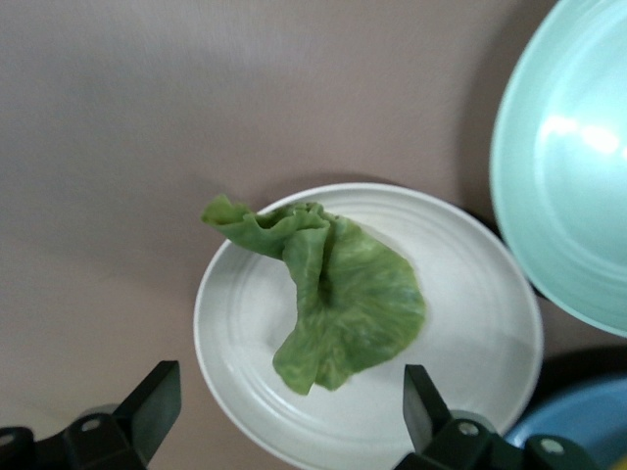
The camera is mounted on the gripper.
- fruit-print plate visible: False
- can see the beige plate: True
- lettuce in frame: True
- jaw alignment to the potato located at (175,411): Can't see any potato
